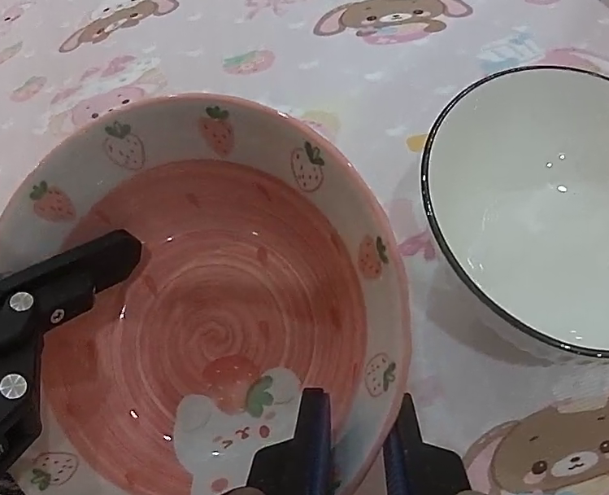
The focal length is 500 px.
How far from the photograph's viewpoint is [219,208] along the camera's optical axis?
0.496 ft

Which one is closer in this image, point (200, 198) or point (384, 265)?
point (384, 265)

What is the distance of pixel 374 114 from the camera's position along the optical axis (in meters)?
0.25

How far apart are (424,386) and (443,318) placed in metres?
0.03

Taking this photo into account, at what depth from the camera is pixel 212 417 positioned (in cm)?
14.8

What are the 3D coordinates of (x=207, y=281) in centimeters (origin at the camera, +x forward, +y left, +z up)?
(15.5, 3.0, -1.0)

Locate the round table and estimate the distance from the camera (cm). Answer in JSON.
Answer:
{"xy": [270, 2], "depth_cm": 31.3}

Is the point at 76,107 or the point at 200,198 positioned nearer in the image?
the point at 200,198

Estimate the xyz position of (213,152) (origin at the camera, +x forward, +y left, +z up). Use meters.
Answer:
(0.141, 0.026, 0.027)

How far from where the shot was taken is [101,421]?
141 millimetres

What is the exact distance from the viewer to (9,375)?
100 millimetres

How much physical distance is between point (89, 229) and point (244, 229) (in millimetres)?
50

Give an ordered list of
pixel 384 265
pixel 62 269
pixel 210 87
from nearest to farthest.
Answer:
pixel 384 265
pixel 62 269
pixel 210 87

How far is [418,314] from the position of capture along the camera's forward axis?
0.654 feet

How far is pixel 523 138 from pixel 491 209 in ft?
0.13

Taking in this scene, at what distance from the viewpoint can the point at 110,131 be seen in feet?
0.44

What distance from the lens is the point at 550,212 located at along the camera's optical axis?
20.8 centimetres

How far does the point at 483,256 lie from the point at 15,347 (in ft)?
0.59
